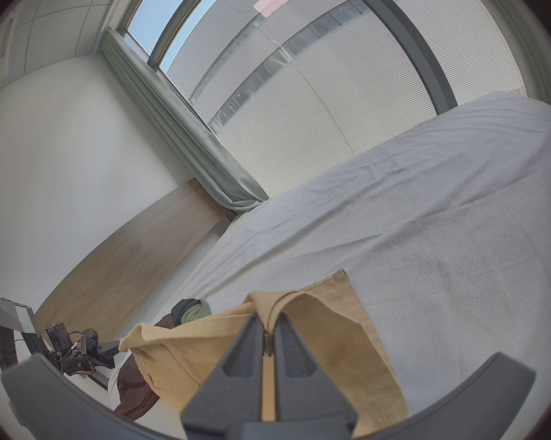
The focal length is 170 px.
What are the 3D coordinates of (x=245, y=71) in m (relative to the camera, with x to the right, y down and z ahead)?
(-0.181, -0.968, 0.862)

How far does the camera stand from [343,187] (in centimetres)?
59.3

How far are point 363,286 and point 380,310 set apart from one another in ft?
0.172

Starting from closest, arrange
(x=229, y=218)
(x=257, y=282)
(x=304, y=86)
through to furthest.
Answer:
1. (x=257, y=282)
2. (x=304, y=86)
3. (x=229, y=218)

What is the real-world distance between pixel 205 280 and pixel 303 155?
3.077 ft

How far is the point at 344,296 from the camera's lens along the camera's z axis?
234 mm

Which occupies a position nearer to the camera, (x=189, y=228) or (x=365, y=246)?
(x=365, y=246)

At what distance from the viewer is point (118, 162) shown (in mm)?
841

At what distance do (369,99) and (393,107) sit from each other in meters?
0.147

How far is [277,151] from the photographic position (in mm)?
1102

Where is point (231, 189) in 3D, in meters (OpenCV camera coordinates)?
(-0.328, -0.229, 1.203)

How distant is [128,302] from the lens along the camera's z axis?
61.3 centimetres

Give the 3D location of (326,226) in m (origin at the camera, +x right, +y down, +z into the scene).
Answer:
(0.140, 0.018, 0.446)

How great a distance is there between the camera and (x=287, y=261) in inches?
16.72

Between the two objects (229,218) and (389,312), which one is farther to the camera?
(229,218)

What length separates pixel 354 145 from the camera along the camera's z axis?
927 millimetres

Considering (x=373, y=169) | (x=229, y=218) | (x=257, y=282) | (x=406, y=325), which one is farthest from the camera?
(x=229, y=218)

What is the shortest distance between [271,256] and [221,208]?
92.9 centimetres

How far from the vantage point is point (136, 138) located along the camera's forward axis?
982mm

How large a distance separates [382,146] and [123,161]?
1587mm

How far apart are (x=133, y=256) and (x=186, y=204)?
1.675 ft

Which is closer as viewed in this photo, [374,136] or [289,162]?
[374,136]

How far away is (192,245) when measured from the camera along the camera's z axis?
1.017 meters
